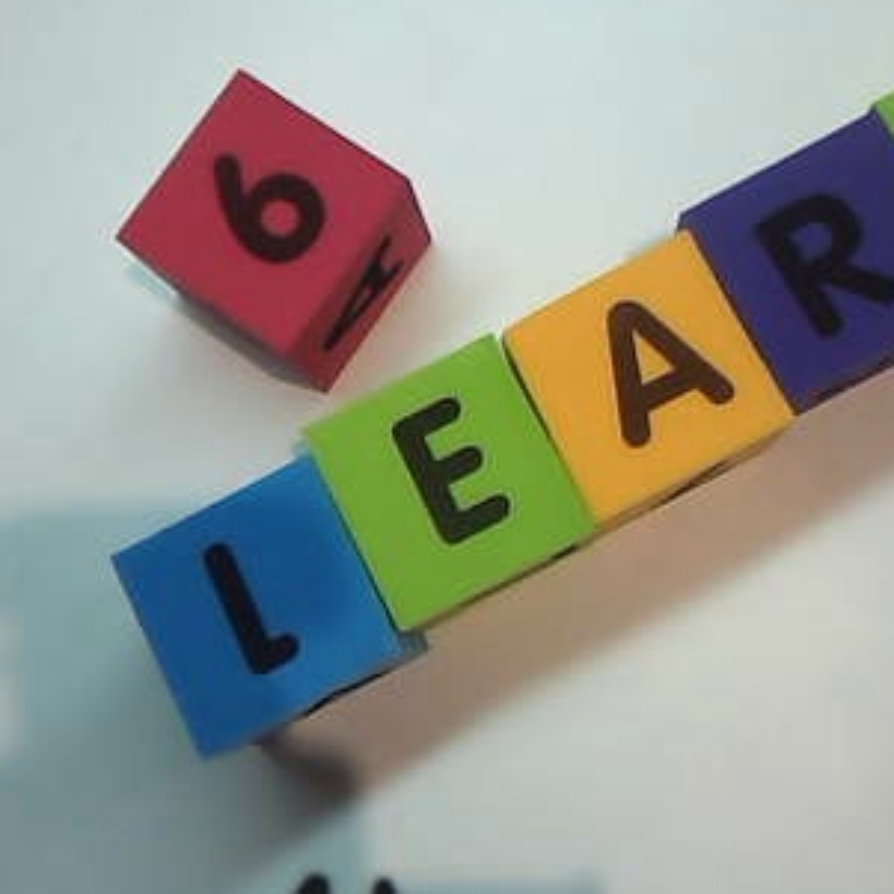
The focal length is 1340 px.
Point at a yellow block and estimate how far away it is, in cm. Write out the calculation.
Location: (645, 375)
Opposite edges: (592, 280), (699, 475)
Size in pixels = sqrt((699 - 592)**2 + (475 - 280)**2) = 222 px
Actual size ~ 5.0 cm
Distance from the camera = focal length * actual size / size in pixels = 1340 * 5.0 / 222 = 30.2 cm
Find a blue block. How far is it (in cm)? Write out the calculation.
Location: (256, 598)
Opposite edges: (159, 660), (357, 557)
Size in pixels = sqrt((357 - 159)**2 + (660 - 557)**2) = 223 px
Actual size ~ 4.9 cm
Distance from the camera = focal length * actual size / size in pixels = 1340 * 4.9 / 223 = 29.4 cm
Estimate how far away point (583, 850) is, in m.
0.332
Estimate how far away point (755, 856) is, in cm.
32.8
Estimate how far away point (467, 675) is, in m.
0.341
